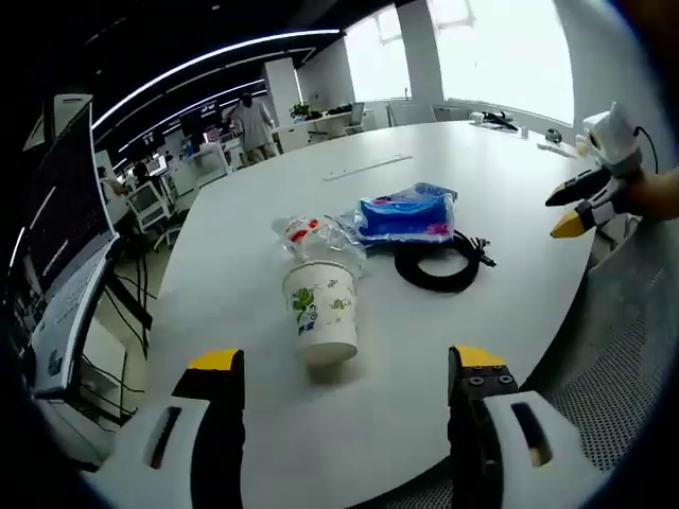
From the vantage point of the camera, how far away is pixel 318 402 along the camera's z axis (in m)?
0.165

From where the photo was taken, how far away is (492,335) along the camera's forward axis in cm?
17.9

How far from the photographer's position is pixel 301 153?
3.030 ft

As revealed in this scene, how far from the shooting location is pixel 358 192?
47.6 cm

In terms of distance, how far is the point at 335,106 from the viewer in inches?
185.61

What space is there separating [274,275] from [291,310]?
0.133m

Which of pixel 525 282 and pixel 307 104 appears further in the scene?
pixel 307 104

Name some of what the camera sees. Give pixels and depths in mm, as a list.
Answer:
- white table (440,360): 176 mm
- cup (323,309): 178 mm
- bag (406,213): 301 mm

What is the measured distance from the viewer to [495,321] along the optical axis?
7.46 inches

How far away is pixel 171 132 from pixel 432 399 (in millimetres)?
4241

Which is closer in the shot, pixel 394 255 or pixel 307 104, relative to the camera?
pixel 394 255

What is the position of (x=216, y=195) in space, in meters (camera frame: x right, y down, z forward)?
(-0.475, -0.209, 0.705)

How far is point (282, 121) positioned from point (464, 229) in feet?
19.632

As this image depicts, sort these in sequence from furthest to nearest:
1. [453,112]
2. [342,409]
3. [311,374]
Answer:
1. [453,112]
2. [311,374]
3. [342,409]

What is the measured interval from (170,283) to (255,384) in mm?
308

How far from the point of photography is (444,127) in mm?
1062

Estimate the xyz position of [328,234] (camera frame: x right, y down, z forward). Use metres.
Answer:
(-0.022, -0.022, 0.278)

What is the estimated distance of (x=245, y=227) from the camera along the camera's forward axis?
0.446 m
